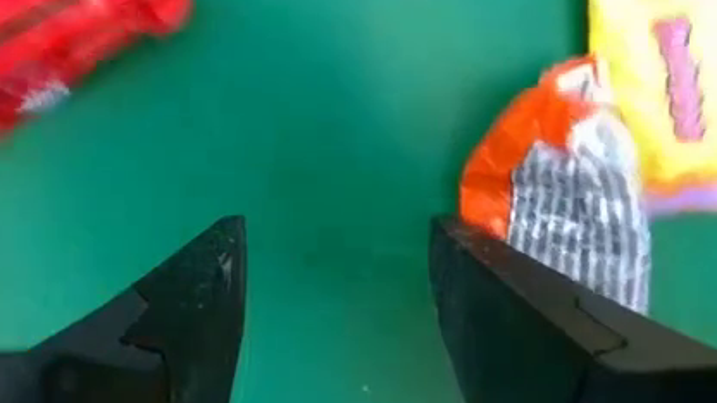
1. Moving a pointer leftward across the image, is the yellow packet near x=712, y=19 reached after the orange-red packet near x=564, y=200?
no
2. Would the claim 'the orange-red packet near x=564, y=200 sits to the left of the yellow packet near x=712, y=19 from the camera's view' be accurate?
yes
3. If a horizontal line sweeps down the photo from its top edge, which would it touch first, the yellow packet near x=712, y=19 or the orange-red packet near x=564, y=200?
the yellow packet
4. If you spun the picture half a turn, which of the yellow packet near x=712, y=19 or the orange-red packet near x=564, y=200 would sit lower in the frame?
the yellow packet
